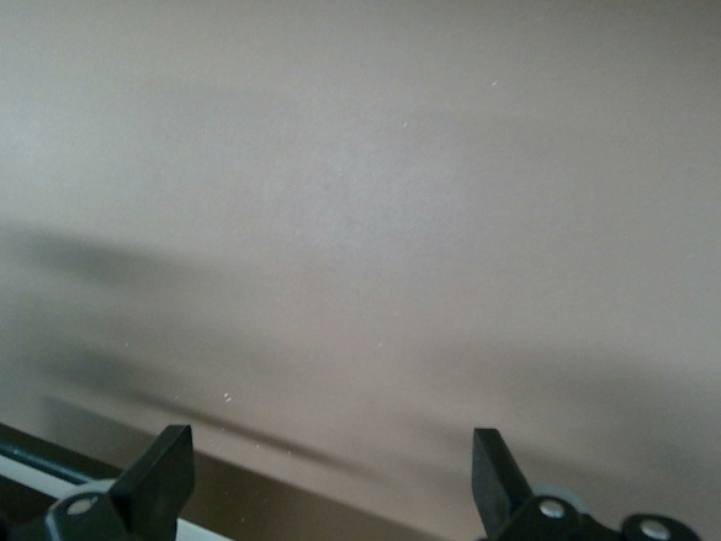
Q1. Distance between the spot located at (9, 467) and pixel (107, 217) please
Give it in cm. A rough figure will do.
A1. 19 centimetres

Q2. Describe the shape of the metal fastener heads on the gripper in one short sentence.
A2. The metal fastener heads are round.

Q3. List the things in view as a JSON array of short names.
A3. ["black gripper fingers", "round metal fasteners", "plain greyish-beige surface", "dark shadows", "black and white strip", "small white specks"]

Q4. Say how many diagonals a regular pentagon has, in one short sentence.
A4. A regular pentagon has five diagonals.

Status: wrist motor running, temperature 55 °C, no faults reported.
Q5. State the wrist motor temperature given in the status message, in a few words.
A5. 55 °C

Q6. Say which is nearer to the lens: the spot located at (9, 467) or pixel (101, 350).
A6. The spot located at (9, 467)

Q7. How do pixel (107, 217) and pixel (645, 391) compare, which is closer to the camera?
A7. Pixel (645, 391)

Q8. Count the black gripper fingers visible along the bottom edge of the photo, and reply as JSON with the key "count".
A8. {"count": 2}

